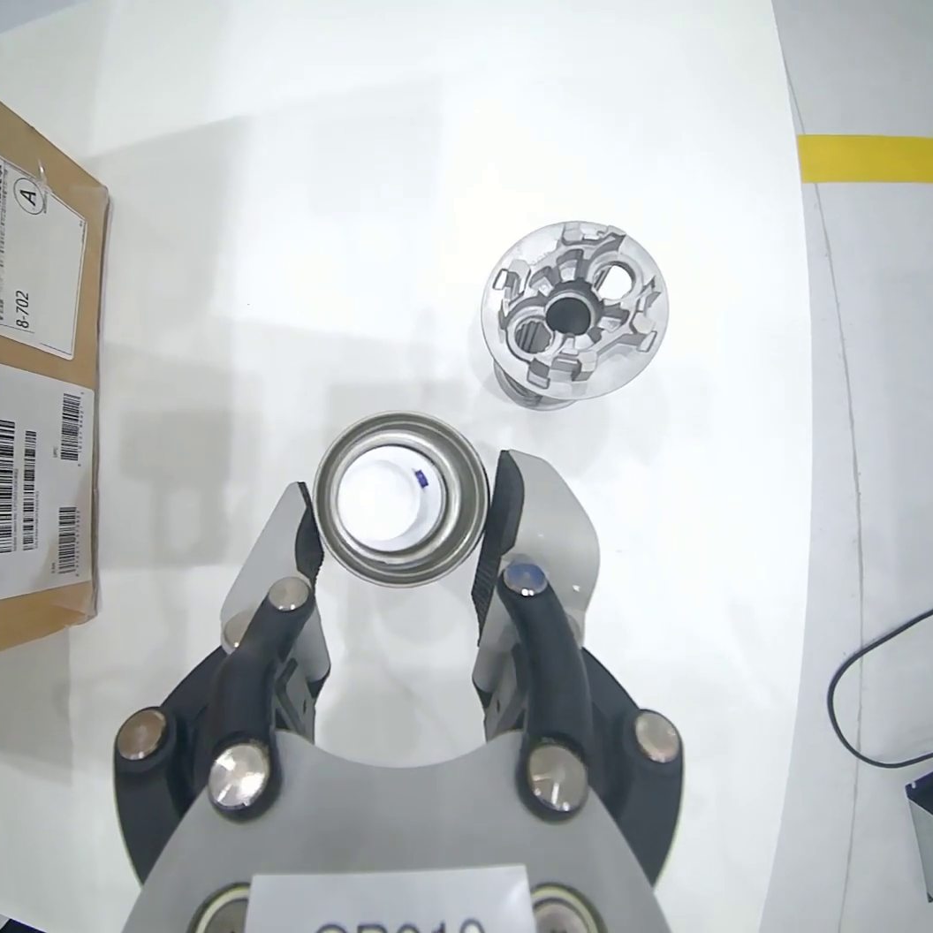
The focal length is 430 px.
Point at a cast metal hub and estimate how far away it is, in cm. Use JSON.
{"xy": [597, 349], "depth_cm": 13.4}
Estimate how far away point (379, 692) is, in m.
0.20
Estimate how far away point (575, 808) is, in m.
0.06
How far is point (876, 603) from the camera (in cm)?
62.1
